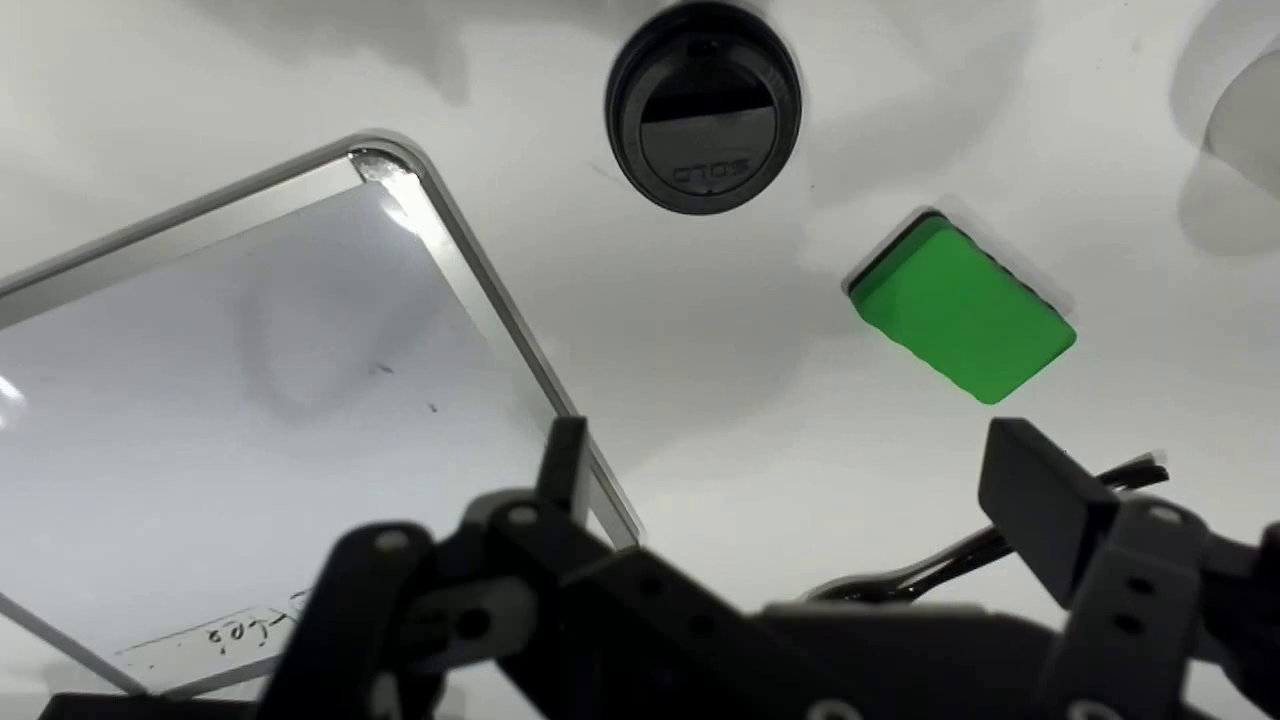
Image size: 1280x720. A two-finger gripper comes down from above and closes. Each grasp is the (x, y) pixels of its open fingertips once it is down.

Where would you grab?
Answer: [[899, 360], [1023, 249]]

